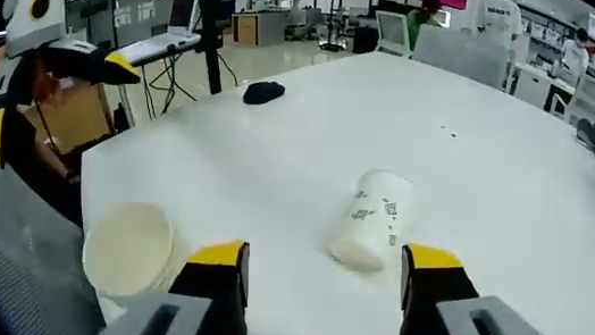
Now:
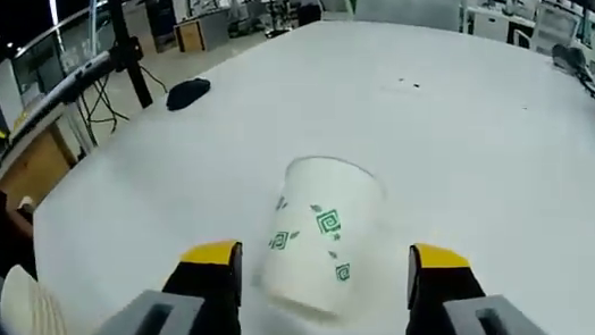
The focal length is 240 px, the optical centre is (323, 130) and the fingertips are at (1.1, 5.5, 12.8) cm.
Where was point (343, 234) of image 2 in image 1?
[397, 218]
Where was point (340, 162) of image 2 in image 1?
[400, 178]
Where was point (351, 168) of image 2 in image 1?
[407, 182]
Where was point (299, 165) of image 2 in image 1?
[375, 174]
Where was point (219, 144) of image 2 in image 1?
[295, 145]
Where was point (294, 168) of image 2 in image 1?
[372, 176]
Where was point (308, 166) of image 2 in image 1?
[382, 176]
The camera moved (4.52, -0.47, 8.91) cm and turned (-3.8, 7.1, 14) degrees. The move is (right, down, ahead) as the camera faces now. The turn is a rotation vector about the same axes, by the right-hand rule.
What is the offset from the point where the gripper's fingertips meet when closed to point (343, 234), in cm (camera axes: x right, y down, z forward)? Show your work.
Same point in image 1: (397, 218)
Lens distortion: small
Without the rotation = (397, 218) rotated by (3.8, -7.1, -14) degrees = (381, 182)
Disparity in y = 182 − 234 = -52 px
Pixels from centre = 182 − 130 = 52 px
Depth = (focal length × move down − pixels from centre × move ahead) / disparity = (240 × (-0.47) − 52 × 8.91) / (-52) = (-112.8 − 463.32) / (-52) = -576.12 / (-52) = 11.1 cm
Right of the camera ≈ 1.0 cm
Down from the camera ≈ 5.2 cm
Offset = (right, down, depth) − fingertips = (1.0, 5.2, 11.1) − (1.1, 5.5, 12.8) = (-0.1, -0.3, -1.7) cm
Between the fingers? yes
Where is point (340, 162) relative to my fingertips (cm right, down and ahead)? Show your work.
Same point in image 1: (400, 178)
Lens distortion: too large to triangulate
Estimated depth ≈ 14.3 cm
Right of the camera = (x − centre x) × depth / focal length = (340 − 323) × 14.3 / 240 = 1.0 cm
Down from the camera = (y − centre y) × depth / focal length = (162 − 130) × 14.3 / 240 = 1.9 cm
Offset = (right, down, depth) − fingertips = (1.0, 1.9, 14.3) − (1.1, 5.5, 12.8) = (-0.1, -3.6, 1.5) cm
Between the fingers? no
